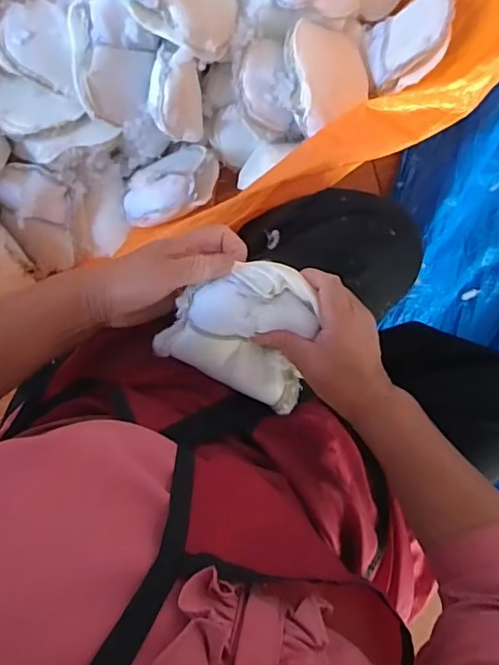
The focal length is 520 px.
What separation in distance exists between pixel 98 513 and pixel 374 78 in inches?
31.60

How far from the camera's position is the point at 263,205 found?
0.62m

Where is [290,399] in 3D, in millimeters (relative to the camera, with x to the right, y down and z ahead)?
(37, 61, 469)

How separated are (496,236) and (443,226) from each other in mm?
145

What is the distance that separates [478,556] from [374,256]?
10.50 inches

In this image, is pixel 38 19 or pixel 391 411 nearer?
pixel 391 411

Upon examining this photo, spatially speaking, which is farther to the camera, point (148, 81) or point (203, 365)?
point (148, 81)

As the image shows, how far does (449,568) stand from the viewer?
1.348 feet

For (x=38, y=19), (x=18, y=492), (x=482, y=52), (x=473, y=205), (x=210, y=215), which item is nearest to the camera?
(x=18, y=492)

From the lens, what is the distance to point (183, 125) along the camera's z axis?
2.540 feet

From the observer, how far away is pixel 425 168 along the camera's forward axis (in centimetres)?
88.6

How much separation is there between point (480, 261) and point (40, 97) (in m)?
0.78

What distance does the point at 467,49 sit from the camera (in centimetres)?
80.1

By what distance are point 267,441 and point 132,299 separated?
6.55 inches

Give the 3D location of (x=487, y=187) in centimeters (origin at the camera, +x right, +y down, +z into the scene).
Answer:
(42.4, -25.8, 92.0)

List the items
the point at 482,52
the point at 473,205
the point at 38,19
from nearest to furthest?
1. the point at 38,19
2. the point at 482,52
3. the point at 473,205

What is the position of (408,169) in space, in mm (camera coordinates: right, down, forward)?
(278, -285, 903)

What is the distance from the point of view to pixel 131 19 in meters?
0.69

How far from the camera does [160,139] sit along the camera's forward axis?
83.4 centimetres

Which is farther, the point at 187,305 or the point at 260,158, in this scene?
the point at 260,158

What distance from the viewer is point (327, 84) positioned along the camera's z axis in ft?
2.56

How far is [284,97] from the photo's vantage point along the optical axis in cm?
77.3

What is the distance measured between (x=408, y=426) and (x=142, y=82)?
0.61m
